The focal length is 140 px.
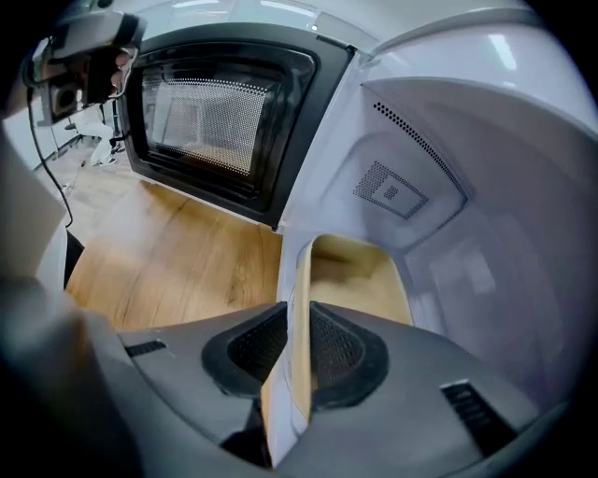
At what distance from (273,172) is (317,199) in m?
0.063

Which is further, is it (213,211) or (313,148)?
(213,211)

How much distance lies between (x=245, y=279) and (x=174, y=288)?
9.1cm

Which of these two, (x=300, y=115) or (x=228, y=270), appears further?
(x=228, y=270)

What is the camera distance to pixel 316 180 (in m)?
0.152

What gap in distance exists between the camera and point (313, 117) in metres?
0.104

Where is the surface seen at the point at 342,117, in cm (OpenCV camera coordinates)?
(3.7, -10.6, 9.9)

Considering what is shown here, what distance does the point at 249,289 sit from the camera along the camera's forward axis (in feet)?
0.550

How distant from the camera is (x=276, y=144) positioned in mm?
132

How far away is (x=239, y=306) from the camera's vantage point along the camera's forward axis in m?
0.152

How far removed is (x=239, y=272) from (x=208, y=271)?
0.041 metres

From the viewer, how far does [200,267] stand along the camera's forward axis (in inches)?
6.28

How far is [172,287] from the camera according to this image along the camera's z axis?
0.433 ft

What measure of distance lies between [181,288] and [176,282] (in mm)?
11

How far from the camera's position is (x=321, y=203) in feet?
0.593

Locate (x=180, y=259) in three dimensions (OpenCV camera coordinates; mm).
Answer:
(-159, 29, 154)

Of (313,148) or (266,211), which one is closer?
(313,148)
